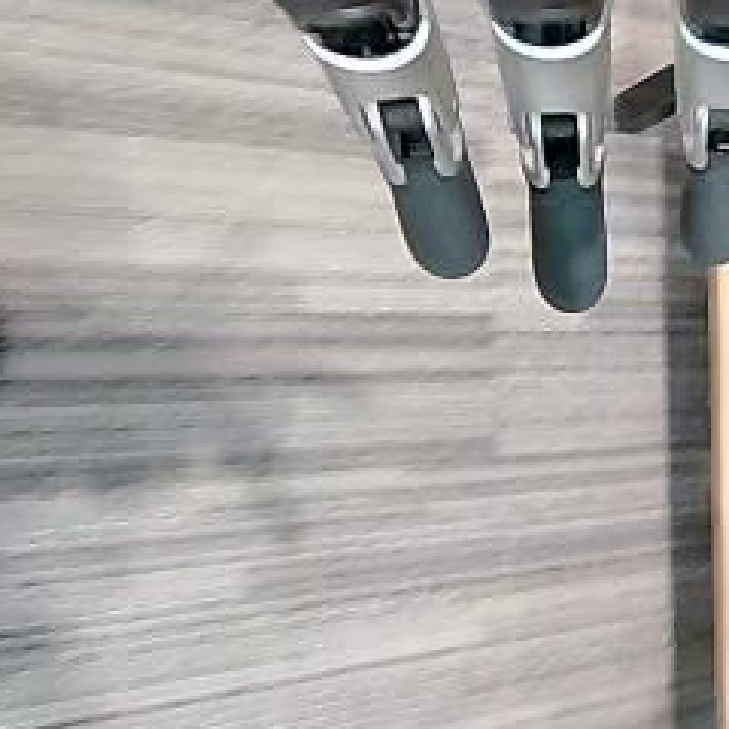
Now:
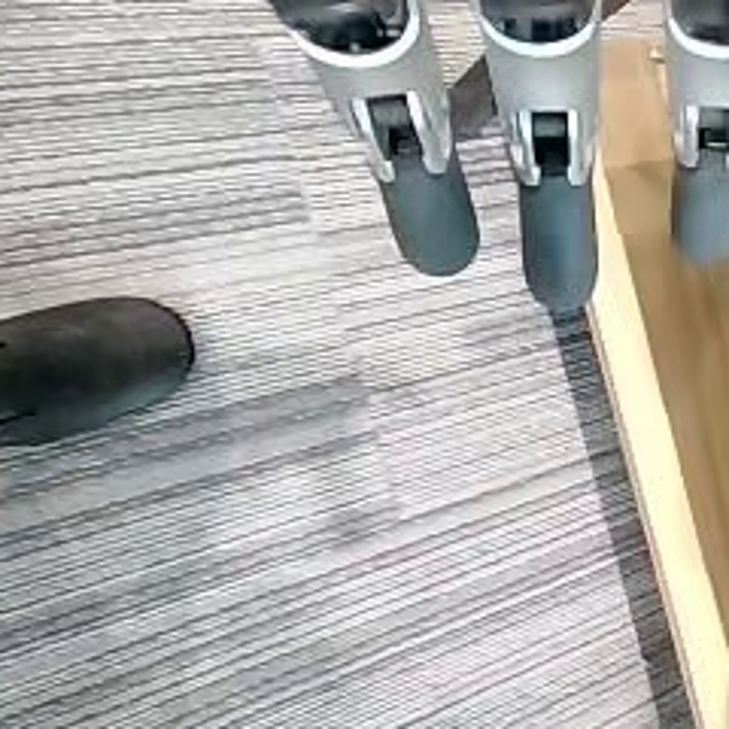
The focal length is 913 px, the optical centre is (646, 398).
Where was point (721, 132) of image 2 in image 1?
on the gripper
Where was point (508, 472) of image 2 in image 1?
[591, 439]
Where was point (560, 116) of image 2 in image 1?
on the gripper
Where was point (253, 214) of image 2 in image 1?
hidden
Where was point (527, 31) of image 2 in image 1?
on the gripper
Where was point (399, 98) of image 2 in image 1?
on the gripper
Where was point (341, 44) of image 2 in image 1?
on the gripper
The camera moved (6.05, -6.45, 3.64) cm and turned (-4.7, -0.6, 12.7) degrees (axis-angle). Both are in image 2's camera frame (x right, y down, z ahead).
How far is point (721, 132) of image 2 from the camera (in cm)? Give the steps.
In image 1: it moves with the camera, so can't triangulate
Depth ≈ 14.2 cm
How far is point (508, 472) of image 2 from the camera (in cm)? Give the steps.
In image 1: (591, 439)
Lens distortion: small
Without the rotation = (591, 439) rotated by (4.7, 0.6, -12.7) degrees = (603, 375)
Disparity in y = 375 − 472 = -97 px
Pixels from centre = 375 − 398 = -23 px
Depth = (focal length × move down − pixels from centre × move ahead) ÷ disparity = (913 × (-6.45) − (-23) × 3.64) ÷ (-97) = (-5888.85 − (-83.72)) ÷ (-97) = -5805.13 ÷ (-97) = 59.8 cm
